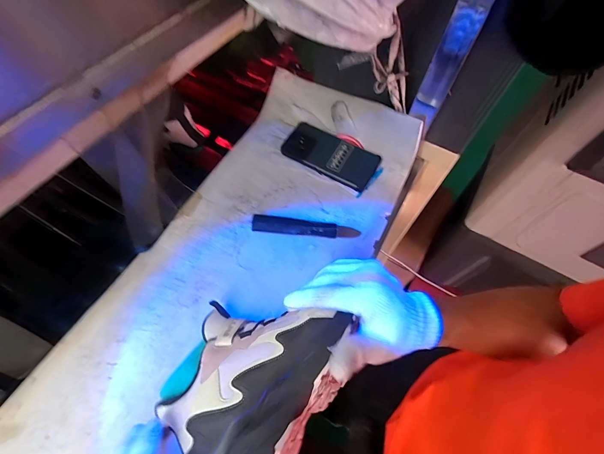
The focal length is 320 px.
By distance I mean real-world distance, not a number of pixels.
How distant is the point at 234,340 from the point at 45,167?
0.251 meters

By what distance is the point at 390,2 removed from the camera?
308 millimetres

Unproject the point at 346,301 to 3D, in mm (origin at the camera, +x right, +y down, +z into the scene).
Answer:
(45, 76, 328)

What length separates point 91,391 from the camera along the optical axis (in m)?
0.381

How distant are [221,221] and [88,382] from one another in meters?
0.262

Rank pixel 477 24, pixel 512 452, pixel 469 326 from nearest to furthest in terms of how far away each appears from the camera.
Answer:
pixel 512 452 → pixel 469 326 → pixel 477 24

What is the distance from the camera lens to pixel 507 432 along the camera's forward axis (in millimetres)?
262

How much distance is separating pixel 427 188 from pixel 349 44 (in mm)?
409

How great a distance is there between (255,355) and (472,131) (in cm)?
48.5

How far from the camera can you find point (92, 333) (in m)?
0.409

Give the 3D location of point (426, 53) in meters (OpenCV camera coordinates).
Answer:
(0.214, -0.296, 0.549)

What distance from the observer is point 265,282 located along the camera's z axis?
1.508ft

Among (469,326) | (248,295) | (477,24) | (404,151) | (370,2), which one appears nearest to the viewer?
(370,2)

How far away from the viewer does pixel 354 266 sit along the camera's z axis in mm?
366

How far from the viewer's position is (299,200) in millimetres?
529

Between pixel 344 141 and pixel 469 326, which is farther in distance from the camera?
pixel 344 141

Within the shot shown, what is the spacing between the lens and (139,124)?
0.360 metres

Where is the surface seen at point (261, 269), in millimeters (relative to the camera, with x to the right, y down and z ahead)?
(-60, 62, 470)

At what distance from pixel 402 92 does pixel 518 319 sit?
0.341 meters

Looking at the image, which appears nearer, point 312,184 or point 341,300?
point 341,300

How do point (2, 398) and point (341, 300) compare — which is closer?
point (341, 300)

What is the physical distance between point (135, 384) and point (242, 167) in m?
0.346

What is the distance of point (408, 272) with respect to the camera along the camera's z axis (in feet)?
3.016
